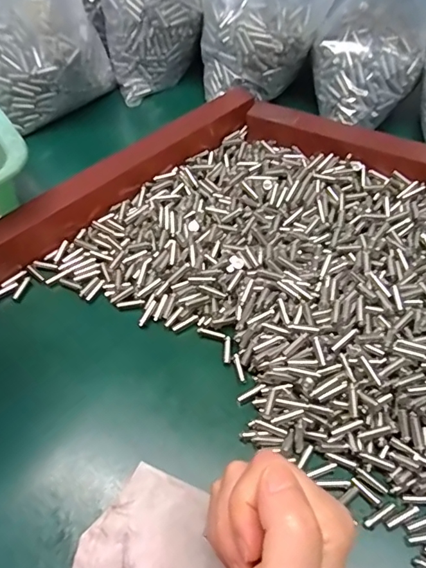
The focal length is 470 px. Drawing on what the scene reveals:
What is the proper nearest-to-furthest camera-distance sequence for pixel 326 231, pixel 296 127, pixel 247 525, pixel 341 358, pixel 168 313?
pixel 247 525, pixel 341 358, pixel 168 313, pixel 326 231, pixel 296 127

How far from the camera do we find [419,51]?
42.3 cm

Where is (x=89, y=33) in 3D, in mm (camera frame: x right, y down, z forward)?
(-123, -253, 482)

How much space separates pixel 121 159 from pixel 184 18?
0.189 metres

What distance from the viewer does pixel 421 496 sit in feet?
0.865

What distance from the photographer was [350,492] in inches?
10.69

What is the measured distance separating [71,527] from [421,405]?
0.218 m

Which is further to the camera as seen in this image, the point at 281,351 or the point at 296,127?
the point at 296,127

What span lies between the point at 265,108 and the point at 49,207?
0.222 metres

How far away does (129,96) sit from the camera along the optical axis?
0.532m

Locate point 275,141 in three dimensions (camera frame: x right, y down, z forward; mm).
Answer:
(62, -138, 452)

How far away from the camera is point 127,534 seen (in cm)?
26.7

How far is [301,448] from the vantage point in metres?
0.289

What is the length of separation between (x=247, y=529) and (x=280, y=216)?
0.271m

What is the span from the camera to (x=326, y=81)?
0.454 meters

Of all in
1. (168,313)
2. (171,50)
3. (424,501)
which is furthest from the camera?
(171,50)

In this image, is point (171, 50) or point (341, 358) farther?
point (171, 50)

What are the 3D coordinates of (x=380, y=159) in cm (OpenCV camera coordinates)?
(15.2, -11.3, 41.3)

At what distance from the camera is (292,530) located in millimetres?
161

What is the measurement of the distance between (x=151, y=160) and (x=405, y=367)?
0.898 ft

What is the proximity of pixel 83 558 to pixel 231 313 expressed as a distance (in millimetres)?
173

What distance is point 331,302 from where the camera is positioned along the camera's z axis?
32.6cm

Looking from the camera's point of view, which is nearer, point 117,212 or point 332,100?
point 117,212
